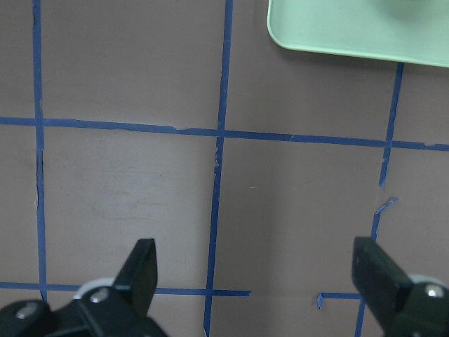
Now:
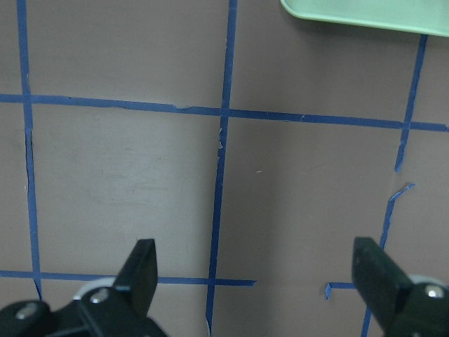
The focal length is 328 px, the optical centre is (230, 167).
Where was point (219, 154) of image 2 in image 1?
[216, 172]
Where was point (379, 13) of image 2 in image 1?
[359, 44]
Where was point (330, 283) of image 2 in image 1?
[321, 294]
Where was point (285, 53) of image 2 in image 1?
[275, 80]
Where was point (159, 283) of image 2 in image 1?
[159, 294]
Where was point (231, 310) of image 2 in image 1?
[228, 320]
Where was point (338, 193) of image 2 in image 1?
[327, 207]
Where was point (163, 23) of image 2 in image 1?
[164, 54]
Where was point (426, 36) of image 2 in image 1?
[403, 64]
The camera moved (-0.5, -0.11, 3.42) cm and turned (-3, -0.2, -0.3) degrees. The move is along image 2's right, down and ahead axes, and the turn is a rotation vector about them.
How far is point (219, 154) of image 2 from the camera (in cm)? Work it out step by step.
Same point in image 1: (216, 172)
Lens distortion: small
Corrected for the turn = (216, 172) rotated by (3, 0.2, 0.3) degrees = (217, 155)
Shift in x = 217 - 219 = -2 px, too small to triangulate
Depth by eye ≈ 42.3 cm
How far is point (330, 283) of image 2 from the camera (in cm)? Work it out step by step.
Same point in image 1: (321, 294)
Lens distortion: small
Corrected for the turn = (321, 294) rotated by (3, 0.2, 0.3) degrees = (320, 275)
Shift in x = 320 - 330 = -10 px
Pixels from centre = 320 - 230 = 90 px
Depth = (focal length · move right - pixels from centre · move ahead) / shift = (328 · (-0.5) - 90 · 3.42) / (-10) = (-164 - 307.8) / (-10) = -471.8 / (-10) = 47.2 cm
